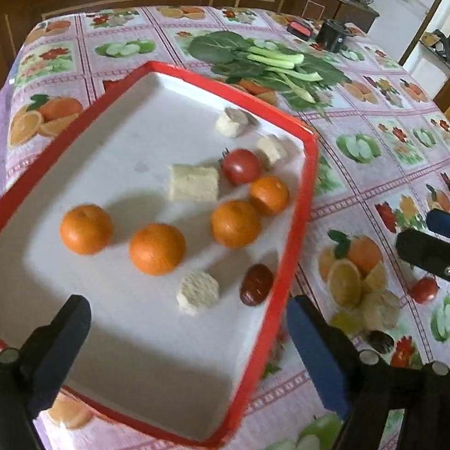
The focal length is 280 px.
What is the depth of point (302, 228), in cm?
20.0
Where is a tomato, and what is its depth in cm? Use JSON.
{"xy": [241, 164], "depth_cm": 22.0}
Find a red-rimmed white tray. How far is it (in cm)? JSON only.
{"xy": [169, 374], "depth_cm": 16.2}
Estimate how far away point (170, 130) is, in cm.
26.1
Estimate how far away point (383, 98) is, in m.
0.396
